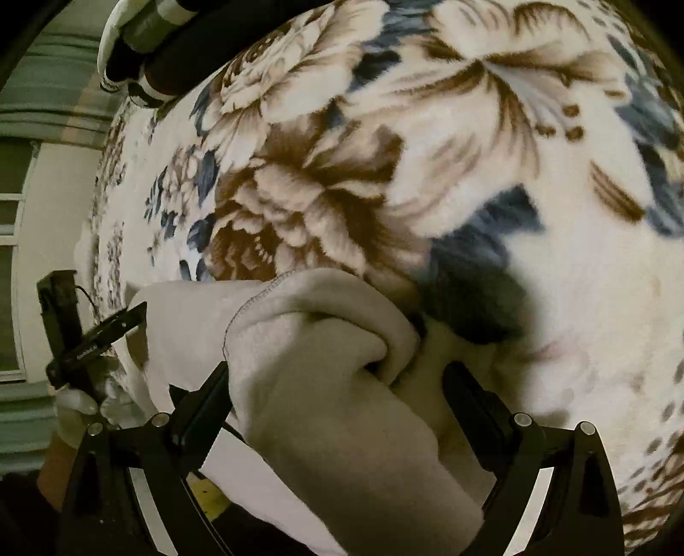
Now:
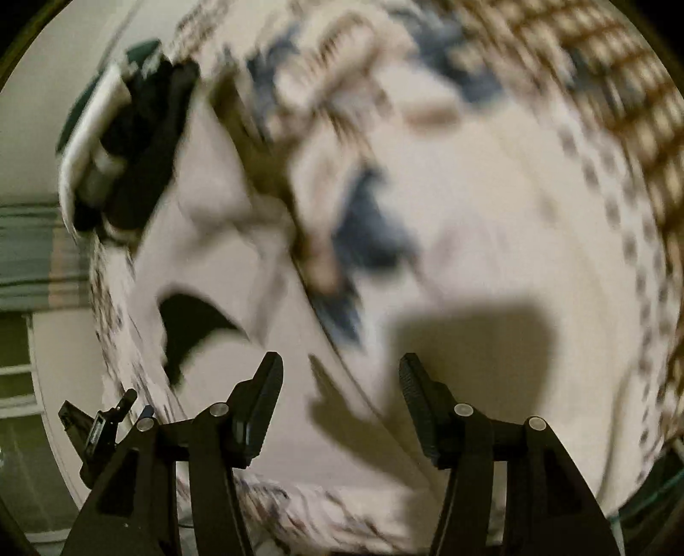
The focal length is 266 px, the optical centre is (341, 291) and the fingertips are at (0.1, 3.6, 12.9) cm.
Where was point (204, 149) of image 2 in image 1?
[298, 24]
